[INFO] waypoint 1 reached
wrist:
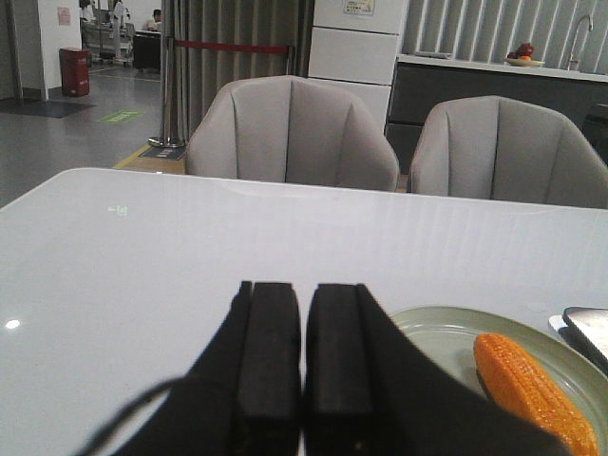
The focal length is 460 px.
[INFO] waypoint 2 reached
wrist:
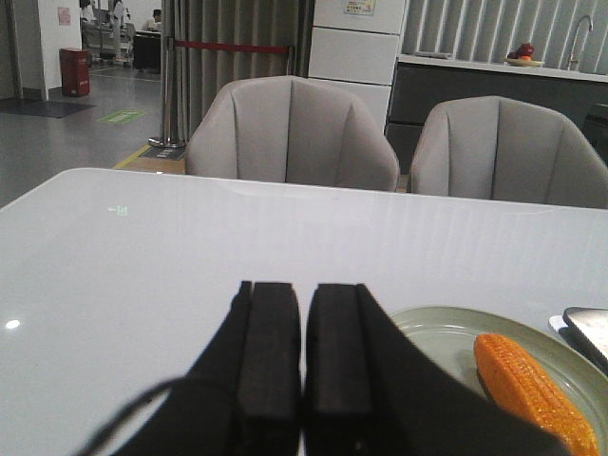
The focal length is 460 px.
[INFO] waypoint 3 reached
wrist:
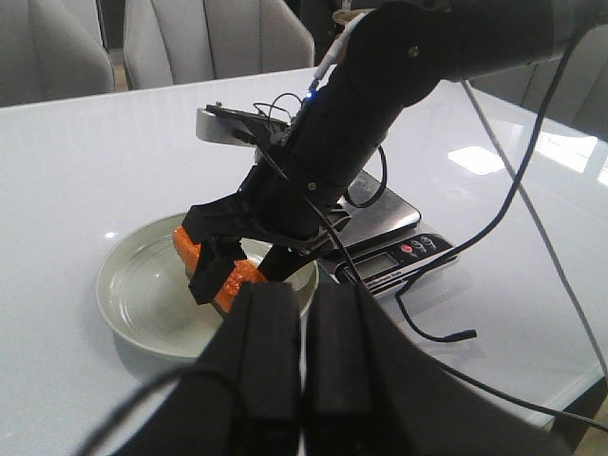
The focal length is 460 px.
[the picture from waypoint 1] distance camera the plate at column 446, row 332 Roughly 44.8 centimeters from the viewpoint.
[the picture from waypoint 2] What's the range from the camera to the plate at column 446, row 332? 44.8 centimeters.
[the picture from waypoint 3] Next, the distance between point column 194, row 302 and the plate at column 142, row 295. Close to 4.7 centimeters.
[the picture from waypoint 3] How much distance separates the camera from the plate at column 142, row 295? That's 42.3 centimeters.
